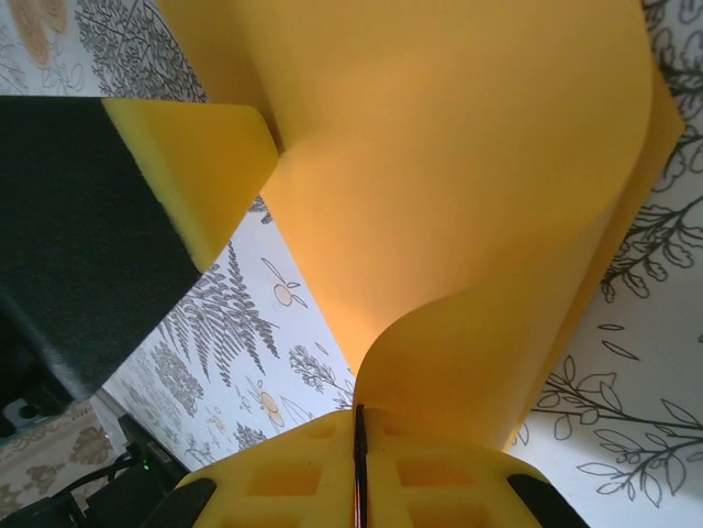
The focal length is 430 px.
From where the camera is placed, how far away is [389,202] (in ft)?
0.309

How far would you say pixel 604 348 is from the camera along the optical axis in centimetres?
7.5

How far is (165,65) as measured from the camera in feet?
0.440

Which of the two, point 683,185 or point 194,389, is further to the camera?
point 194,389

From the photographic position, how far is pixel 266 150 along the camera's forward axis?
0.342 feet

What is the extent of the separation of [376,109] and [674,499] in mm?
92

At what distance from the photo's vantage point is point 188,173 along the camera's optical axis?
0.269ft

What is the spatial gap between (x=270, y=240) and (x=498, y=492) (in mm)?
96

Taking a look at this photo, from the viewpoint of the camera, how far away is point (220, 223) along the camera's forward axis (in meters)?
0.088

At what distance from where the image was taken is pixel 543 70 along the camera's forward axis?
0.064 metres

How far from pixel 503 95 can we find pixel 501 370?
0.160ft

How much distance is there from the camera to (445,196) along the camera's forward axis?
0.275ft

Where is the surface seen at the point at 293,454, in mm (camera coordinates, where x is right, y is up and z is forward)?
(-10, -31, 70)

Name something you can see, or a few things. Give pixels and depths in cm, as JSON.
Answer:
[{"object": "paper", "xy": [461, 165], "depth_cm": 7.9}]

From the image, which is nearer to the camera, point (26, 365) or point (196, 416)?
point (26, 365)

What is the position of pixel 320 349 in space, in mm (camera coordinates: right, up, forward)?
(-11, -28, 139)

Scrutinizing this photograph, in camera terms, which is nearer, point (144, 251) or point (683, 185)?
point (683, 185)

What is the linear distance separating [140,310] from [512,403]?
0.248 feet
